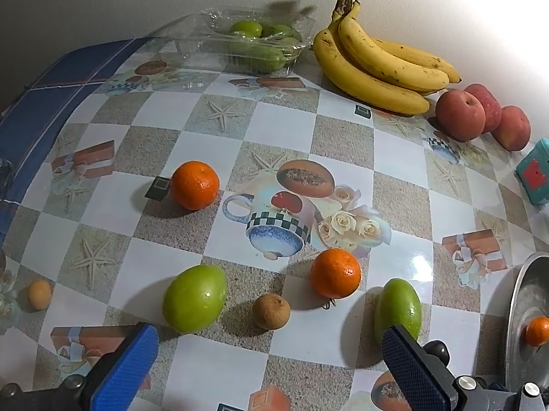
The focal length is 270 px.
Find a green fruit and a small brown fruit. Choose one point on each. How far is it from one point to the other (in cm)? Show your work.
Green fruit: pixel (193, 300), depth ≈ 15.9 cm
Small brown fruit: pixel (271, 309), depth ≈ 17.1 cm
Difference across the image ≈ 4.9 cm
Depth difference = 17.1 − 15.9 = 1.2 cm
Straight-line distance = √(difference across the image² + depth difference²) = √(4.9² + 1.2²) = 5.0 cm
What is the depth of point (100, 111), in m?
0.259
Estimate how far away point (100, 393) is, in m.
0.062
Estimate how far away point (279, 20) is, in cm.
30.2
